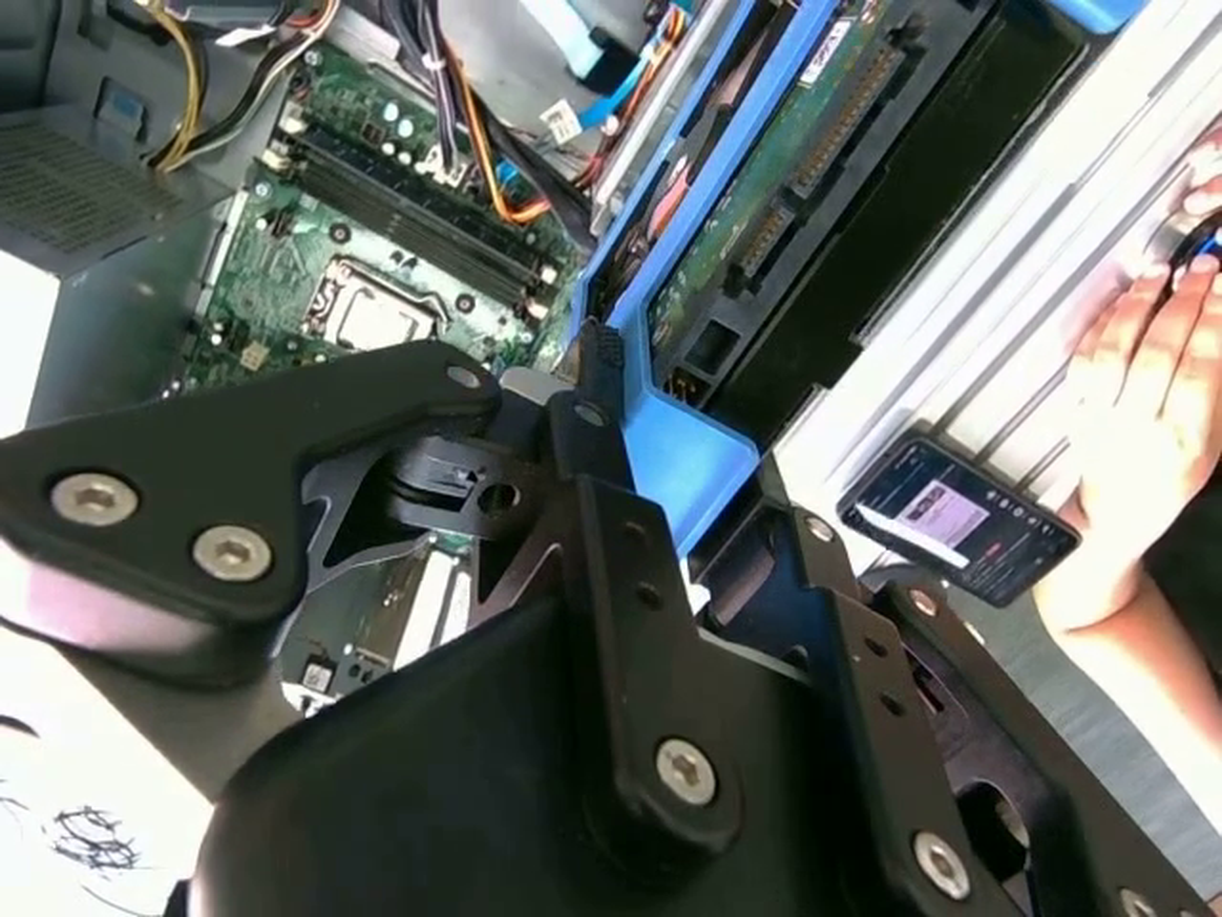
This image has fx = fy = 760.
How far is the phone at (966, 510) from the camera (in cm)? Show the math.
Actual size ≈ 7.8 cm
Endpoints: (930, 568), (989, 474)
Size in the image = √((989 - 930)² + (568 - 474)²) = 111 px
Depth = focal length × actual size / size in the image = 760 × 7.8 / 111 = 53.4 cm
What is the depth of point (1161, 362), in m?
0.405
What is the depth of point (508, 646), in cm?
7.5
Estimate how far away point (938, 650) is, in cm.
10.7
